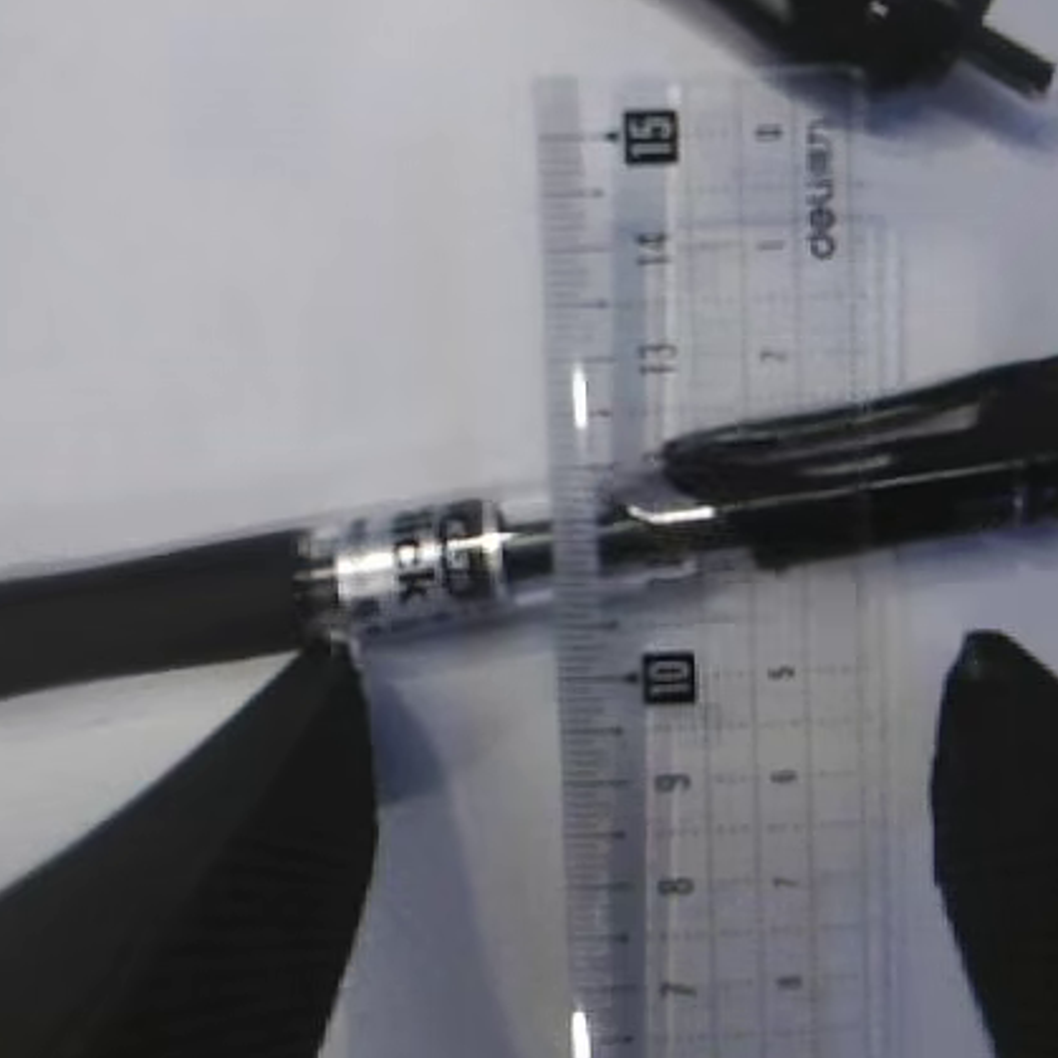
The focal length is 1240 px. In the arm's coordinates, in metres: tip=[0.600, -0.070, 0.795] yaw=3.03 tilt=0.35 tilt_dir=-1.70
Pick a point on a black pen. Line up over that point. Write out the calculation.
Black pen: at (607, 523)
Going straight down, the gripper lands at: (645, 662)
Gap right in the picture ≈ -0.004 m
Gap up in the picture ≈ 0.015 m
Picture right, in the arm's axes = (cos(yaw), sin(yaw)) = (cos(3.03), sin(3.03)) = (-0.994, 0.111)
Picture up, in the arm's axes = (-sin(yaw), cos(yaw)) = (-0.111, -0.994)
Move = gap right × picture right + gap up × picture up = -0.004 × (-0.994, 0.111) + 0.015 × (-0.111, -0.994) = (0.002, -0.015) m
Target = tip + move = (0.600, -0.070) + (0.002, -0.015) = (0.602, -0.085) m
Distance to move = √(0.002² + (-0.015)²) = 0.015 m
Lined up before moving (within 0.02 m)? 0.015 < 0.02, so yes
